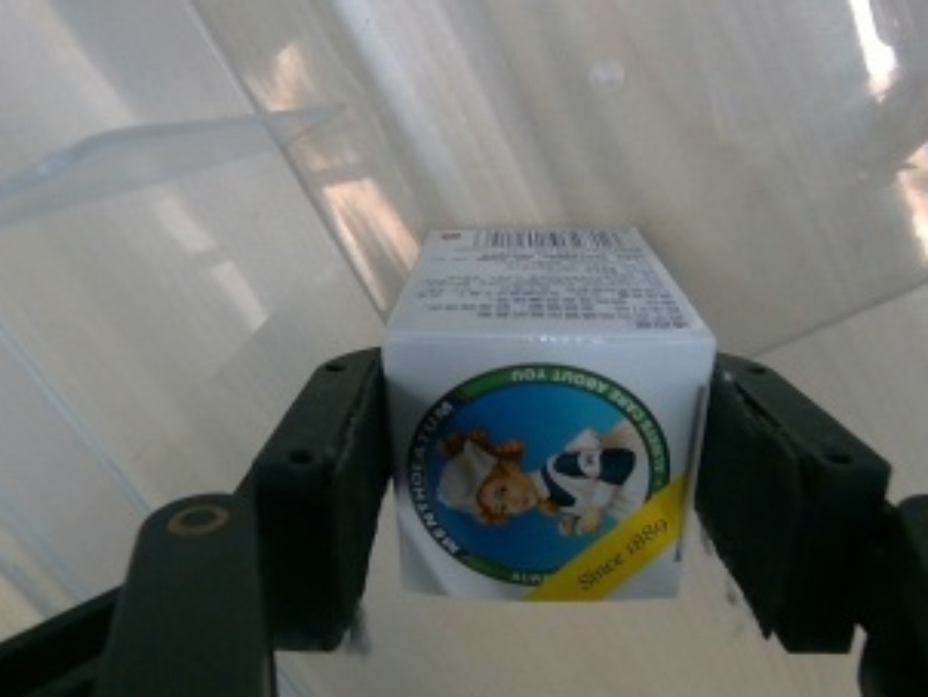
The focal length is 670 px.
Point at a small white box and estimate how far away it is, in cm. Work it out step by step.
Location: (545, 376)
Edges: (391, 414), (705, 414)
Apparent size = 705 - 391 = 314 px
Physical size: about 3.8 cm
Depth = focal length * physical size / apparent size = 670 * 3.8 / 314 = 8.1 cm
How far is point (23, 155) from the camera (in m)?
0.149
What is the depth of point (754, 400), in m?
0.082
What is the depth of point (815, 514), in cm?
6.9
